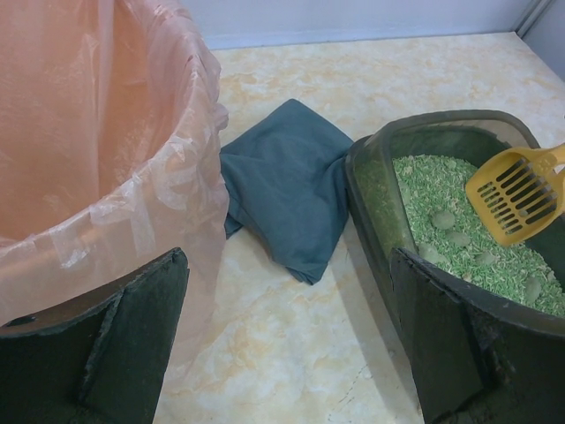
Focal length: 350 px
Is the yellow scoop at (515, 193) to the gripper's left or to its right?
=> Right
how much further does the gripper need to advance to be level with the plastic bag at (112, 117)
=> 18.5 cm
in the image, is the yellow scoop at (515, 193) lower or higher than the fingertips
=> Higher
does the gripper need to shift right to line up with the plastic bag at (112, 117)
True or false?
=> False
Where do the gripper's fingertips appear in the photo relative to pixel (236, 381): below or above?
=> Above
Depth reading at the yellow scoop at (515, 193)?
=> 40.3 cm
